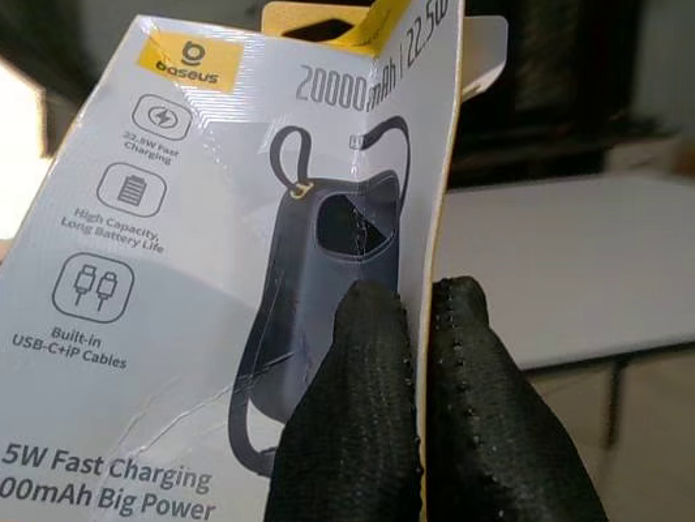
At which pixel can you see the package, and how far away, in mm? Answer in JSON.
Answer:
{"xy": [188, 321], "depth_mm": 117}

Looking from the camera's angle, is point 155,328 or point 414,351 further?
point 155,328

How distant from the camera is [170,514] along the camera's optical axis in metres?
0.099

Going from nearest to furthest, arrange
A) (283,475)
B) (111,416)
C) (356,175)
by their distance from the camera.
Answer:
(283,475), (111,416), (356,175)

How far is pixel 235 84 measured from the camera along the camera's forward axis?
14.4 cm

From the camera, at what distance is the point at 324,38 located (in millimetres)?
170

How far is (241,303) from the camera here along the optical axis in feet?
0.403

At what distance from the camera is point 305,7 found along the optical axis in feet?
0.565

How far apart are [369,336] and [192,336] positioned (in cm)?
5.6

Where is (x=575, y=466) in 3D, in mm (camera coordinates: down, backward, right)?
(24, -59, 26)

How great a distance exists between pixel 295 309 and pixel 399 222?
0.103ft

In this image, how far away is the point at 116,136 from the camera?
0.128 metres

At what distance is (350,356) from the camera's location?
0.233ft

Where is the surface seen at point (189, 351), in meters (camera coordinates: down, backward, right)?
(0.020, -0.115, -0.034)

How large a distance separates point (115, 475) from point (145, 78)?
3.74 inches

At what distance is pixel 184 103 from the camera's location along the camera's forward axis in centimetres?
13.9

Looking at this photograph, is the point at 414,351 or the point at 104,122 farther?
the point at 104,122

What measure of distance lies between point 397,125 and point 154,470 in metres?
0.090
